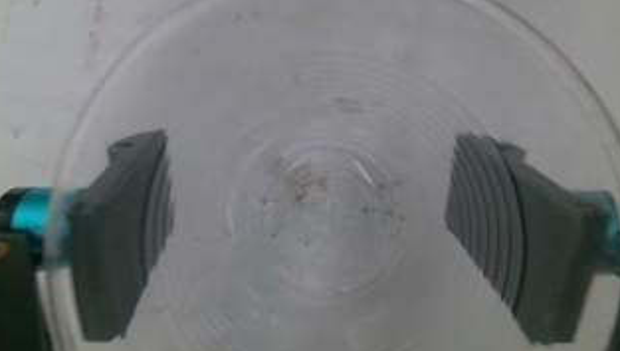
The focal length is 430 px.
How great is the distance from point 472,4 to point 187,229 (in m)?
0.121

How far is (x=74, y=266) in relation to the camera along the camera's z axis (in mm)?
68

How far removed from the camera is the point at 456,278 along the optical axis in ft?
0.464

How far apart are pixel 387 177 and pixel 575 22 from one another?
79 mm

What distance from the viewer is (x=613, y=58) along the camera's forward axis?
0.144 metres

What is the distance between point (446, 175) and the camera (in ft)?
0.464

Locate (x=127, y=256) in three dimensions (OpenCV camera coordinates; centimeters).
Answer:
(-3.5, 1.5, 8.0)

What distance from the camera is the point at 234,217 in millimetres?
146

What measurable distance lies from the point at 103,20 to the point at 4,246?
11.6 cm

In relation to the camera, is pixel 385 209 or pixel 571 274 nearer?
pixel 571 274

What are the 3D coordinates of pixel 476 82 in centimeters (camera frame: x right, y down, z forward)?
(5.0, -2.8, 13.3)

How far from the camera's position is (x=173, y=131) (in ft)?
0.488

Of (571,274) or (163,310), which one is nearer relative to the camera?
(571,274)

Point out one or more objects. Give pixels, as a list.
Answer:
- single clear cup [347, 205]

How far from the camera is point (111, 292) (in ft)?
0.239

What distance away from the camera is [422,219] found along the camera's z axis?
143 mm

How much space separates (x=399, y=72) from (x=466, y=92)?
0.071ft
